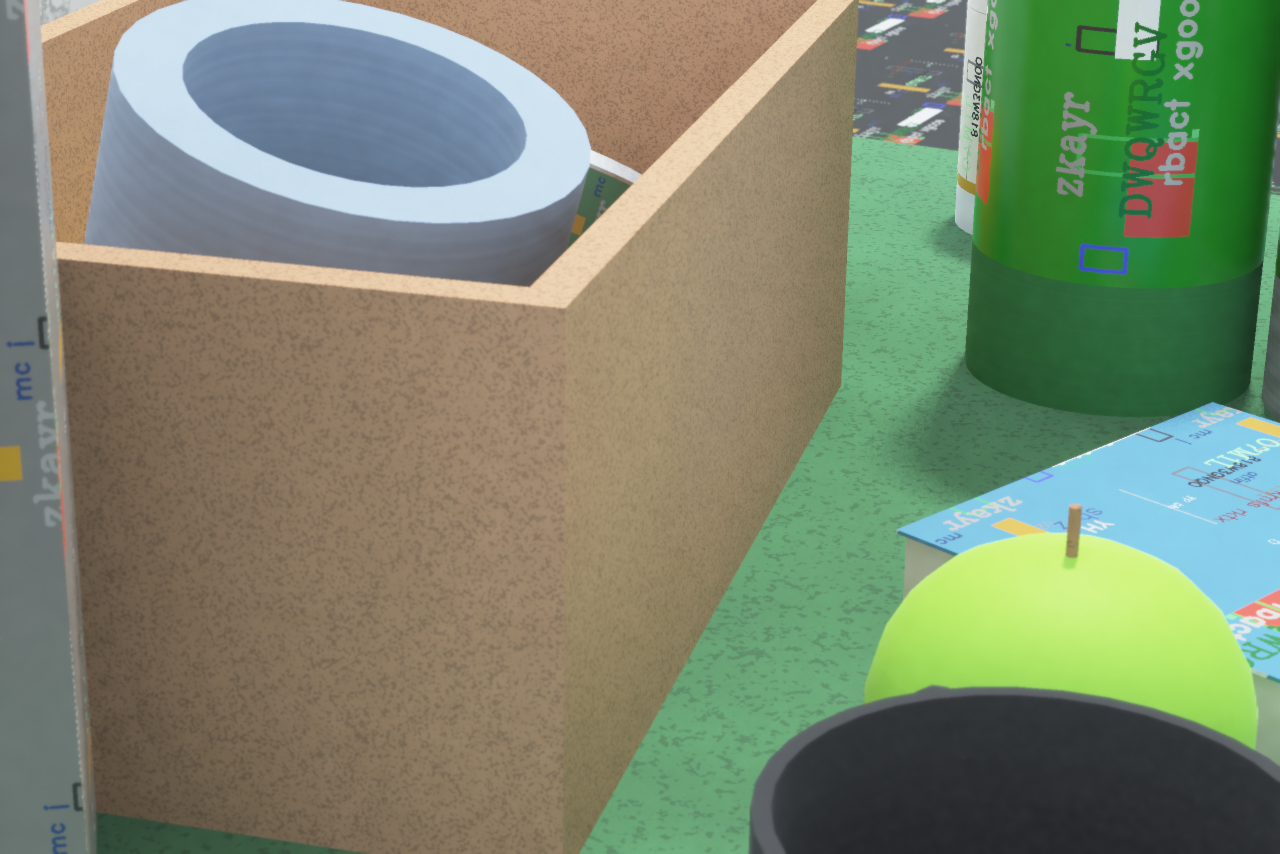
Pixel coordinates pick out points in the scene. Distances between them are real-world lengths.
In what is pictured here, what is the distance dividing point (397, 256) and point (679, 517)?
0.320 feet

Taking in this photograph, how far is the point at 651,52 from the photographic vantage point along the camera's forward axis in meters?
0.743

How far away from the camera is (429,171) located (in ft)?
1.959

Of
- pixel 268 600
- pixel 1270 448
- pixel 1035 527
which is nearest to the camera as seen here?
pixel 268 600

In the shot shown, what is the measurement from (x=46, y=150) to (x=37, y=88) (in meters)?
0.030

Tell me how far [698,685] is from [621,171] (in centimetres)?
13.3

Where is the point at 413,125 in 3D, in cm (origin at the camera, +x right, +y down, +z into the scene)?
(-5.3, -7.1, 59.4)

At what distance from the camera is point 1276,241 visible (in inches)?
36.34

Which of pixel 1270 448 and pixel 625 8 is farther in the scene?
pixel 625 8

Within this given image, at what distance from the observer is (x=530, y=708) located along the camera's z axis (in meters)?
0.491

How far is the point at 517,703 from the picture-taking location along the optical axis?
0.491 m

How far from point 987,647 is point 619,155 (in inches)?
12.64

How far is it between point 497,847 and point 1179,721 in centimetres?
15.7

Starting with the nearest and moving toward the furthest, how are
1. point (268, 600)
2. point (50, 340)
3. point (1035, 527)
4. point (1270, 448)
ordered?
1. point (50, 340)
2. point (268, 600)
3. point (1035, 527)
4. point (1270, 448)

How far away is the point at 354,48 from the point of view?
0.587m

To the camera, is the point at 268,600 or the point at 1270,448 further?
the point at 1270,448

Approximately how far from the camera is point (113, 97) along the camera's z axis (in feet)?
1.753

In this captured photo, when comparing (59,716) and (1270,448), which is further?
(1270,448)

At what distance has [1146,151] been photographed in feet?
2.371

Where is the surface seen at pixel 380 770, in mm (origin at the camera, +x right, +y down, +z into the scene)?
(-52, 68, 505)

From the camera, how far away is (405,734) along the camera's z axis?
500 mm

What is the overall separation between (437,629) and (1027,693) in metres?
0.129

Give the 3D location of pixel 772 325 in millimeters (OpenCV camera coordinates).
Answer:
(34, -26, 655)
